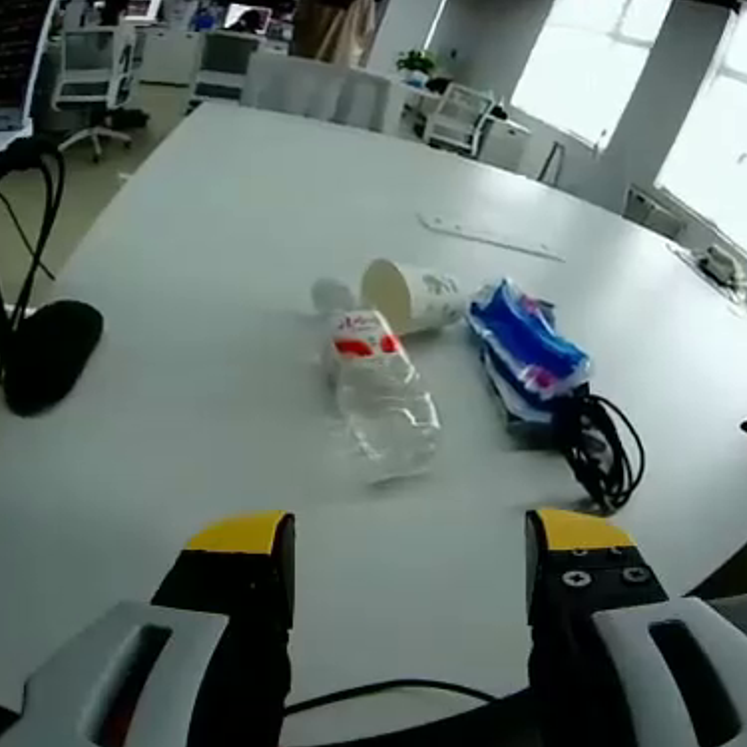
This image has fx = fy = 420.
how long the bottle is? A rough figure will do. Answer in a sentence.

The object referred to as the bottle is roughly 12 cm long.

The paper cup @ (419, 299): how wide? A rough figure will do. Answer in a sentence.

The span of the paper cup @ (419, 299) from edge to edge is 6 cm.

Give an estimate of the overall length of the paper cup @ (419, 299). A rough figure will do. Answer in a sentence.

The object referred to as the paper cup @ (419, 299) is roughly 10 cm long.

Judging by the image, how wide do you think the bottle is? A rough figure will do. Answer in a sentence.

Edge to edge, the bottle spans 6 cm.

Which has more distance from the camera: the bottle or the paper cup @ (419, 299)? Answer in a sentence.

Comparing the paper cup @ (419, 299) with the bottle, the object at greater depth is the paper cup.

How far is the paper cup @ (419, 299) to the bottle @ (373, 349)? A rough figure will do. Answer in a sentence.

The real-world distance between the paper cup @ (419, 299) and the bottle @ (373, 349) is approximately 9 cm.

